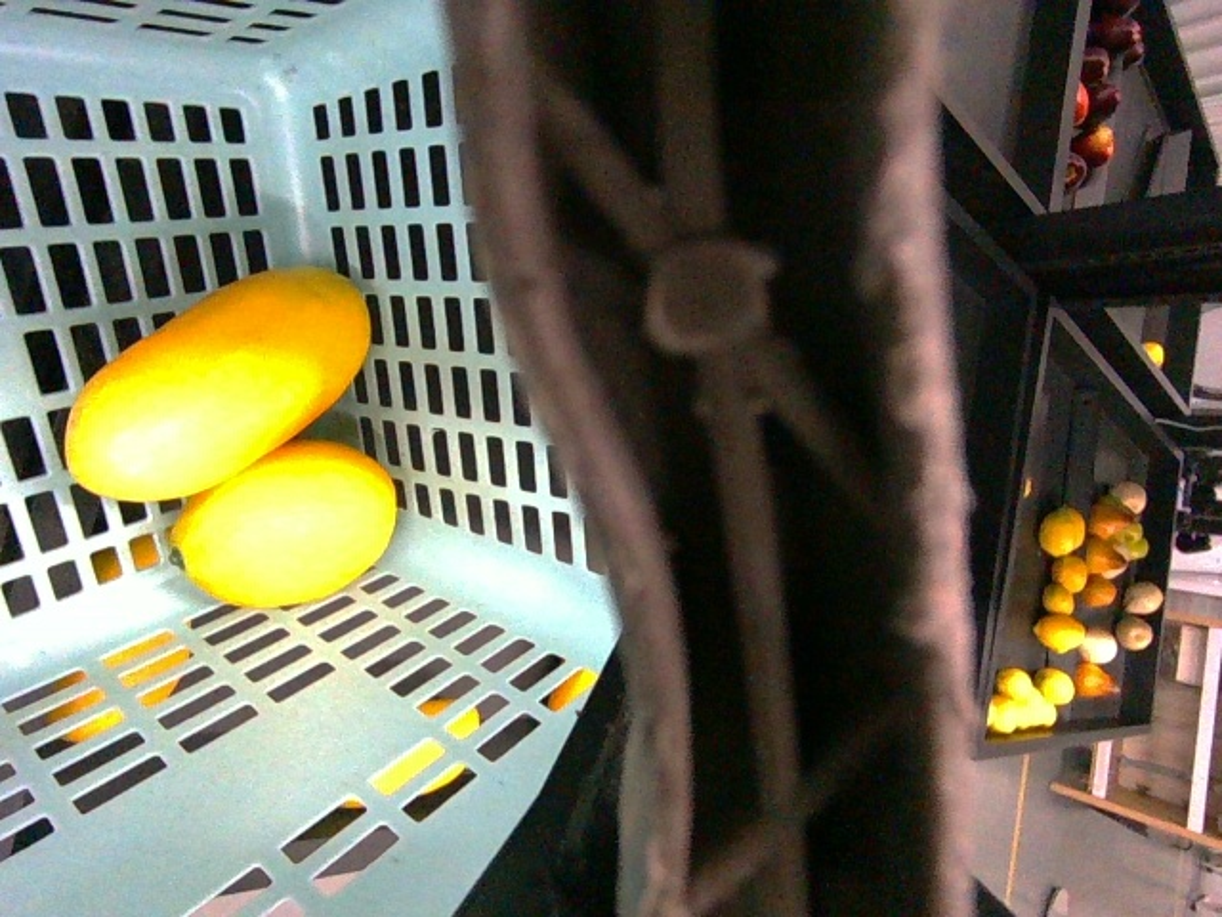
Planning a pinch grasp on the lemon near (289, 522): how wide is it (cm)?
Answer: 8.2 centimeters, roughly.
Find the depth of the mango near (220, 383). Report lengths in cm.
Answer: Roughly 24.7 centimeters from the viewpoint.
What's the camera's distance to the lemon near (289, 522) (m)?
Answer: It's 0.282 meters away.
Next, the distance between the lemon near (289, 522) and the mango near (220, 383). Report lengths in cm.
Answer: It comes to 6.0 centimeters.
